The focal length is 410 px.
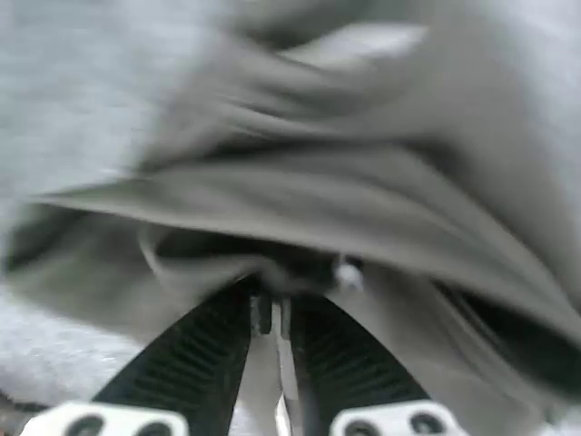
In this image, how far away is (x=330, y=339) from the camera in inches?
4.01

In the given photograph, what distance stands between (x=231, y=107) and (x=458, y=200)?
0.251 ft

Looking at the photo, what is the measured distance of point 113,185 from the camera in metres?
0.14

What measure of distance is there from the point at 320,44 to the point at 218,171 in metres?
0.05

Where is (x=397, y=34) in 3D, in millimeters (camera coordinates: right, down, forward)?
(25, -47, 106)

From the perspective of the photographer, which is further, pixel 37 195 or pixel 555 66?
pixel 37 195

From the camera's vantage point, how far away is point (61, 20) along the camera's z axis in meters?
0.12

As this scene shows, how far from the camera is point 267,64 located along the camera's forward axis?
0.372ft

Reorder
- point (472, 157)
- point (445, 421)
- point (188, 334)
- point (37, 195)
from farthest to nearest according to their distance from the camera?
1. point (37, 195)
2. point (472, 157)
3. point (188, 334)
4. point (445, 421)

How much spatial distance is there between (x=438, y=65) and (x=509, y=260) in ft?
0.23

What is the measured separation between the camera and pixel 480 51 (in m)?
0.11

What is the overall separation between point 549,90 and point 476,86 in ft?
0.07

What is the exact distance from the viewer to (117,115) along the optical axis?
133mm

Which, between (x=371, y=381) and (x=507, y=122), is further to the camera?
(x=507, y=122)

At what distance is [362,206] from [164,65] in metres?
0.07

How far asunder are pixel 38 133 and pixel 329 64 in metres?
0.10

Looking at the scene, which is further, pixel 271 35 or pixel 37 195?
pixel 37 195

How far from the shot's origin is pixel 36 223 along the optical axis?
16.0 centimetres

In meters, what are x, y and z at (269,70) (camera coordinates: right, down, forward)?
(-0.008, -0.041, 0.114)

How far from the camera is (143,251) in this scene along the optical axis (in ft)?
0.52

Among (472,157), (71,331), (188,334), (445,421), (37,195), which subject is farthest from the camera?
(71,331)

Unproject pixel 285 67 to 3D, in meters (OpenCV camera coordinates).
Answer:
(-0.004, -0.042, 0.113)

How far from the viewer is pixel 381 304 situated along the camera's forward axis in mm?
158
